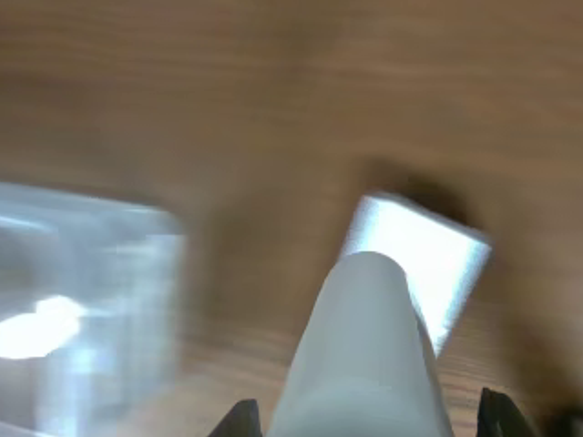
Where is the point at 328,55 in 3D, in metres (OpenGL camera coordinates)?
(0.020, 0.084, -0.303)

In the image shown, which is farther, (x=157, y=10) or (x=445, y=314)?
(x=157, y=10)

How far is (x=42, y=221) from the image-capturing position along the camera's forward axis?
0.275 metres

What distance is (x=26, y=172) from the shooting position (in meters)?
0.389

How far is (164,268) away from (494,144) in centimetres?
18.7

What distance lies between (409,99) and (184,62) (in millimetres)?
129

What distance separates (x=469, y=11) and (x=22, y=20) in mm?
268

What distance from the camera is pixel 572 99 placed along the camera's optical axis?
0.261m

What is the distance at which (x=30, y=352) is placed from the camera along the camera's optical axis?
38.5cm

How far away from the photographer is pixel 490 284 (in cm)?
28.7

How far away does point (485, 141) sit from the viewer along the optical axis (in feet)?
0.914

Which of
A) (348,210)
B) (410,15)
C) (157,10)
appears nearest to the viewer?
(410,15)

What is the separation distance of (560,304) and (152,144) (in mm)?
238

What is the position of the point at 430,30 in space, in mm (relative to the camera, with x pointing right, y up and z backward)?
(68, 92, -282)

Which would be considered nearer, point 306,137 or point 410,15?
point 410,15

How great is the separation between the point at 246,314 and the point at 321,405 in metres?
0.261

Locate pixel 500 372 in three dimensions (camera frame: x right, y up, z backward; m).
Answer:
(0.106, -0.078, -0.291)

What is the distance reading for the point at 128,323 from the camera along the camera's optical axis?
0.305 metres

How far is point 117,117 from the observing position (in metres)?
0.357

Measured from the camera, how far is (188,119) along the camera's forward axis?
0.339 metres

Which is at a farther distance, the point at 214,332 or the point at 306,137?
the point at 214,332

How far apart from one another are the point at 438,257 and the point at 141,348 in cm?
16.3

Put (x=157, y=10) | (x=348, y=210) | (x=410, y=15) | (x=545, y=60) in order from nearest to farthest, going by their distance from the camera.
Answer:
(x=545, y=60), (x=410, y=15), (x=348, y=210), (x=157, y=10)
